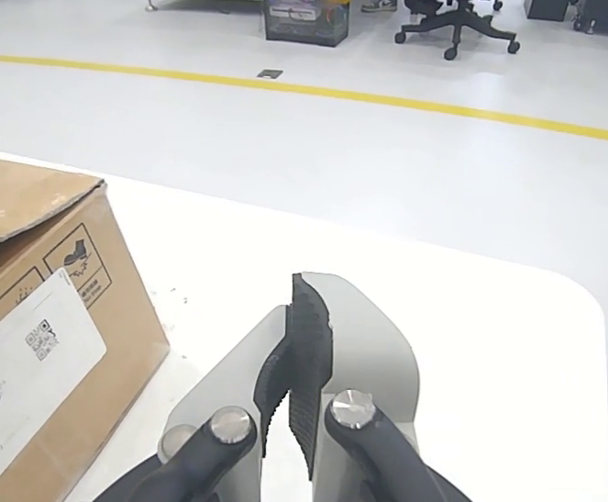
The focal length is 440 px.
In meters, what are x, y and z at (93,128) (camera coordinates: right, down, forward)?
(-0.959, -0.550, 2.049)

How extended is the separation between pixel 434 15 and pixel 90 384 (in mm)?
2887

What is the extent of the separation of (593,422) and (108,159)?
1.916m

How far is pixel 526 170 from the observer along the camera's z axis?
1.688 metres

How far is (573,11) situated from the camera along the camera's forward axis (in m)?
3.001

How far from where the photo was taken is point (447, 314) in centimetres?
38.1

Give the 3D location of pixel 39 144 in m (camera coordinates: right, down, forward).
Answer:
(-1.166, -0.463, 1.964)

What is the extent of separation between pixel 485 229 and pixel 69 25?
3.197 m

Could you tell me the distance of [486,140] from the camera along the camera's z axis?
73.01 inches

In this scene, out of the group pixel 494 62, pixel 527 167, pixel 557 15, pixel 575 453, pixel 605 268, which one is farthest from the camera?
pixel 557 15

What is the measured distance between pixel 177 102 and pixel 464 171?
138.3cm

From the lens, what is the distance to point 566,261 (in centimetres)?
132.3

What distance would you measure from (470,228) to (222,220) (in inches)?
44.70

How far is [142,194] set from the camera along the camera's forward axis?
0.541m

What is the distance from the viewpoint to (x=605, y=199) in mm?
1544

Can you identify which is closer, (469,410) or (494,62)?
(469,410)

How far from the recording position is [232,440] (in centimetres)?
8.0

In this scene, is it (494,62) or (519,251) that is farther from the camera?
(494,62)

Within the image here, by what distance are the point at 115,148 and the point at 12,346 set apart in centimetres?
186.9

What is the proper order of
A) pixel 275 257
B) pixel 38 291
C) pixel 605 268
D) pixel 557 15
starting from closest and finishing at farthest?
1. pixel 38 291
2. pixel 275 257
3. pixel 605 268
4. pixel 557 15

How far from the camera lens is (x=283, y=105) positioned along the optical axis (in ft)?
7.026

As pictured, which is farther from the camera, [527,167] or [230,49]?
[230,49]

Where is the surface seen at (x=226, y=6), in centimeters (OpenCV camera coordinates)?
(-56.6, -171.7, 331.0)
